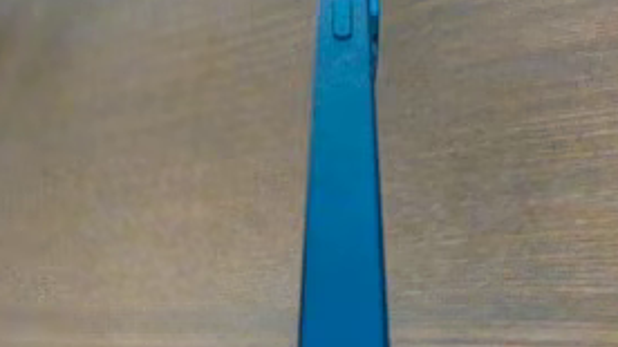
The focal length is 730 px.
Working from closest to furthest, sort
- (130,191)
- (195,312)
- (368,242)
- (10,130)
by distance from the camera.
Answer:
(368,242)
(195,312)
(130,191)
(10,130)

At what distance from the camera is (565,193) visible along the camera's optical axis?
24.6 centimetres

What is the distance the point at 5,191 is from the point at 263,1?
0.825 ft

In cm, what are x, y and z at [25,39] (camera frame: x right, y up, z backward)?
(-21.3, 10.2, -55.8)

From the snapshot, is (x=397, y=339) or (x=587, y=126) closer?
(x=587, y=126)

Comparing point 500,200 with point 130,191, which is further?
point 130,191

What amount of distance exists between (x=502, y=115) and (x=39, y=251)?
1.043 feet

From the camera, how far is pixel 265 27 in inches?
14.71

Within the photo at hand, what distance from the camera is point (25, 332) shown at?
0.451 metres

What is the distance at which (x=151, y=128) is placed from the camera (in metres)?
0.419

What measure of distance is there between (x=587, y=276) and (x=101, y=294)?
272mm

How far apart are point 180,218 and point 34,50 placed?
24.2 cm

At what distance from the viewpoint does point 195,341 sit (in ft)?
1.150

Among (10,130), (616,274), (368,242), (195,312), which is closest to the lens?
(368,242)

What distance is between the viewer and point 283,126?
13.70 inches

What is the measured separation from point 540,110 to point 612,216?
0.048 m

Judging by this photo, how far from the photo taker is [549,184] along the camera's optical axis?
25.0 cm

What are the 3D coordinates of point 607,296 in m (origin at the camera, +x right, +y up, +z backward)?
(0.096, -0.039, -0.228)

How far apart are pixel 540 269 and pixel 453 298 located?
0.115 ft

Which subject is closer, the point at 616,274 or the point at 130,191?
the point at 616,274

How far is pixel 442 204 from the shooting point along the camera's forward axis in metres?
0.278

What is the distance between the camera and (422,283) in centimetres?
27.5

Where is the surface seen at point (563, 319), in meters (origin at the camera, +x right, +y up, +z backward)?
(0.084, -0.048, -0.236)
